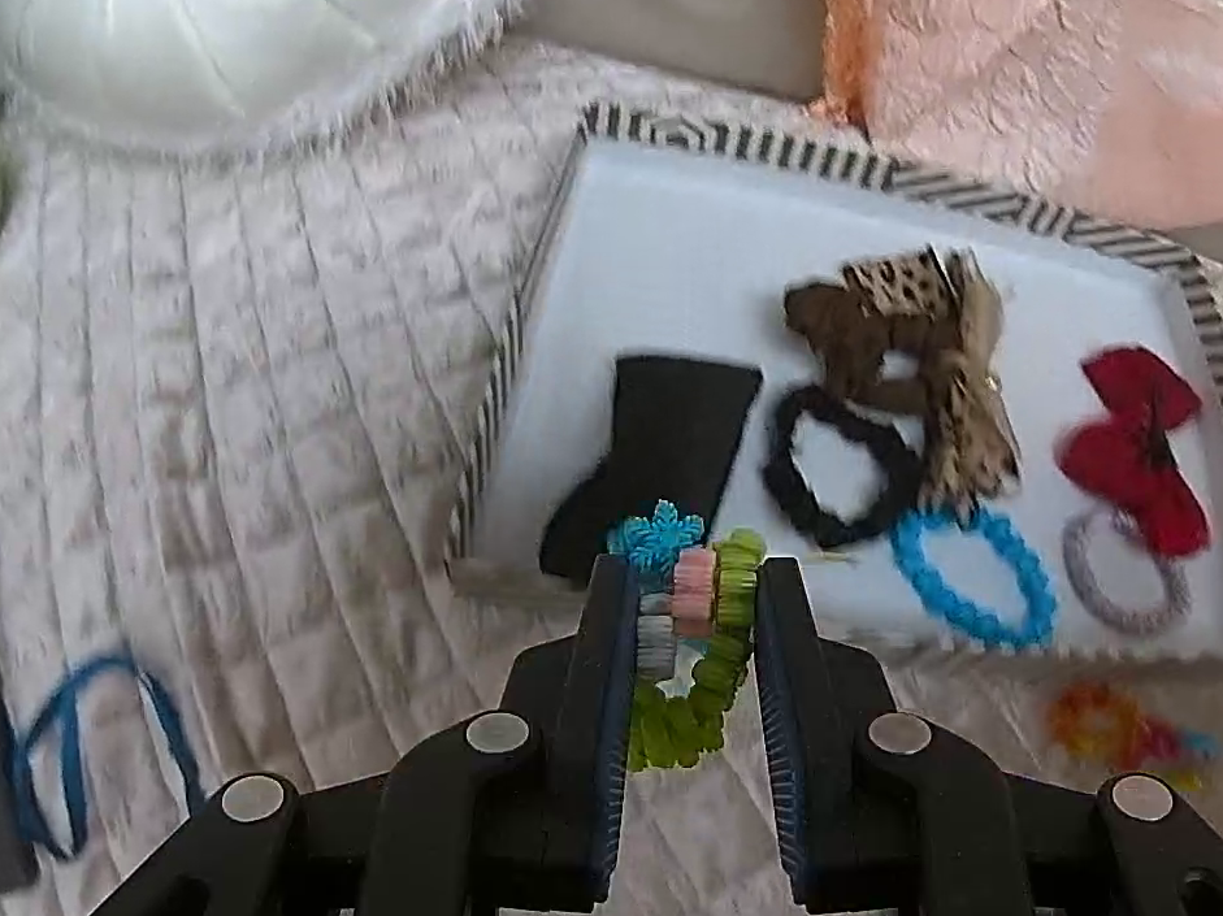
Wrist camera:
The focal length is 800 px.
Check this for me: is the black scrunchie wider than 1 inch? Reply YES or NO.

YES

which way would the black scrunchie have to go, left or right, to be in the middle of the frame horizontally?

left

